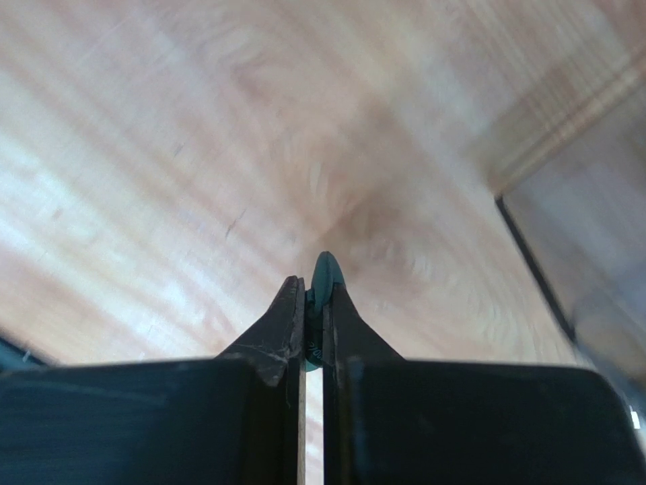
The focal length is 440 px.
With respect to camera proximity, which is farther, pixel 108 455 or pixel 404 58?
pixel 404 58

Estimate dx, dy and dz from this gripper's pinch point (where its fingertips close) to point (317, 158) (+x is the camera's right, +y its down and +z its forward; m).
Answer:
(0.000, -0.046, 0.000)

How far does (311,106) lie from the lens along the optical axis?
0.140 m

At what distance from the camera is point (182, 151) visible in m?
0.151

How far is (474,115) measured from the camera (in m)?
0.139

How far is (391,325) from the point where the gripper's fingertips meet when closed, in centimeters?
5.3

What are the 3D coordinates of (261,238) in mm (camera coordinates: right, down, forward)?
(-24, -2, 168)

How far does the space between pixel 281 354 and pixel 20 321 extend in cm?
17.7

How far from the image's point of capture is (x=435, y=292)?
177 mm

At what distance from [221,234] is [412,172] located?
2.97 inches

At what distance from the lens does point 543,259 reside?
0.544ft

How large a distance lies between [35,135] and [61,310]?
83mm

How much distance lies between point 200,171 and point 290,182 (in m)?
0.033

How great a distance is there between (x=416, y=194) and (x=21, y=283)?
17.1cm

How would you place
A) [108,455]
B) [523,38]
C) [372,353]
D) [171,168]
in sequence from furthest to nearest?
[171,168]
[523,38]
[372,353]
[108,455]

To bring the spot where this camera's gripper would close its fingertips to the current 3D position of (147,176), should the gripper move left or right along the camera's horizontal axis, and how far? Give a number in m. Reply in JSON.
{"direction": "left", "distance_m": 0.062}

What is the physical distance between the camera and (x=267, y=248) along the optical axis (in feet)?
0.558

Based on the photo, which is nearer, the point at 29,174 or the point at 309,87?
the point at 309,87

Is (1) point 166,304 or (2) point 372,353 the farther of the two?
(1) point 166,304

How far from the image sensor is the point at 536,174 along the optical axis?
14.8 cm

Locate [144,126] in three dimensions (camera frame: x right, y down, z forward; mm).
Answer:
(-61, -40, 147)

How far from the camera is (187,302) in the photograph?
18.7 cm

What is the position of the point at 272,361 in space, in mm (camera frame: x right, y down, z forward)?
(-9, 22, 81)

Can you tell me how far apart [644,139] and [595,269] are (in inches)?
2.02

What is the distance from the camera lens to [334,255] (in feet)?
0.559

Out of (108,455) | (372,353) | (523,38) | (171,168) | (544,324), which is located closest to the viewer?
(108,455)

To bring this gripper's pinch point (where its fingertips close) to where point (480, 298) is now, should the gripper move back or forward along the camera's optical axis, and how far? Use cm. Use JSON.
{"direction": "forward", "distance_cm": 2.8}
